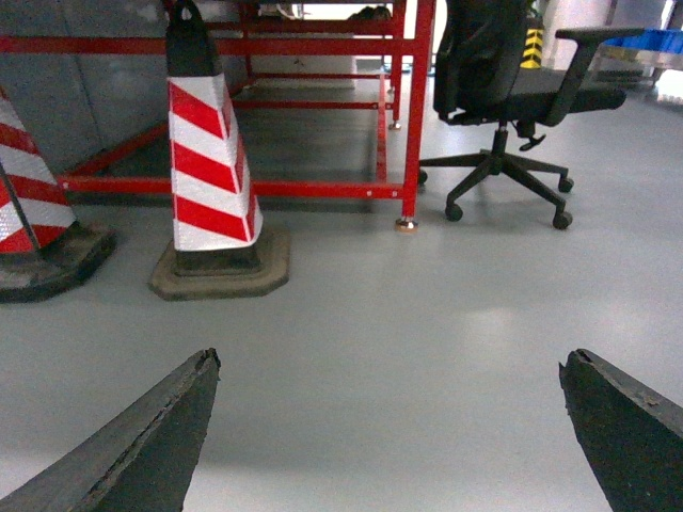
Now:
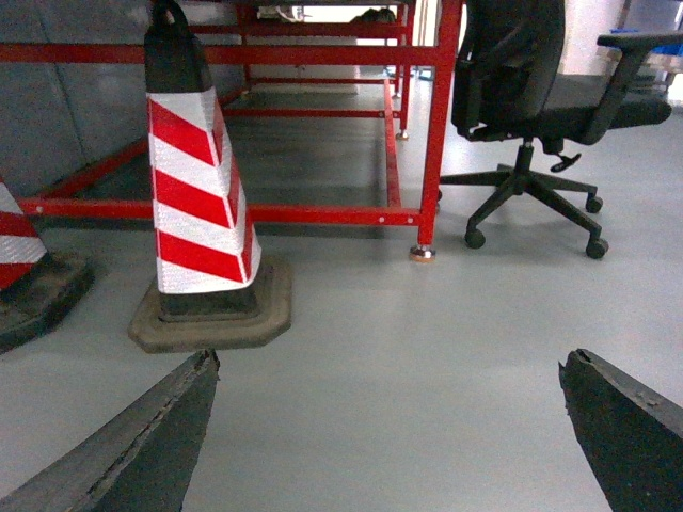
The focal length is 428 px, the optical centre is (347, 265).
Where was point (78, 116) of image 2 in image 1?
[95, 105]
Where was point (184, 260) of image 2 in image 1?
[197, 221]
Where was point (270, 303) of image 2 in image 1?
[270, 262]
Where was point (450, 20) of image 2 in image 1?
[425, 16]
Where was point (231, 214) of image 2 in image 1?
[237, 181]
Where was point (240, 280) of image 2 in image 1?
[245, 239]
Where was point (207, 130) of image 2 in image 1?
[218, 109]
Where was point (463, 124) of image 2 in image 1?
[443, 109]
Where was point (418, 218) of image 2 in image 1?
[402, 192]
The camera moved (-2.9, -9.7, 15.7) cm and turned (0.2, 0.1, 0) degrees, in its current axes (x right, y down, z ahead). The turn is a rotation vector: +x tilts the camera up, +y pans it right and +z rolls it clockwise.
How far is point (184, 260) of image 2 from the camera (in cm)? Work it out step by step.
In image 1: (197, 221)
Lens distortion: small
Without the rotation = (197, 221) rotated by (-0.2, -0.1, 0) degrees = (196, 222)
Disparity in y = 222 - 260 = -38 px
Pixels from centre = 222 - 265 = -43 px
Depth = (focal length × move down - pixels from centre × move ahead) / disparity = (428 × (-9.7) - (-43) × 15.7) / (-38) = (-4151.6 - (-675.1)) / (-38) = -3476.5 / (-38) = 91.5 cm
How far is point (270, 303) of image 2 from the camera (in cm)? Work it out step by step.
In image 1: (270, 262)
Lens distortion: small
Without the rotation = (270, 262) rotated by (-0.2, -0.1, 0) degrees = (269, 263)
Disparity in y = 263 - 303 = -40 px
Pixels from centre = 263 - 265 = -2 px
Depth = (focal length × move down - pixels from centre × move ahead) / disparity = (428 × (-9.7) - (-2) × 15.7) / (-40) = (-4151.6 - (-31.4)) / (-40) = -4120.2 / (-40) = 103.0 cm
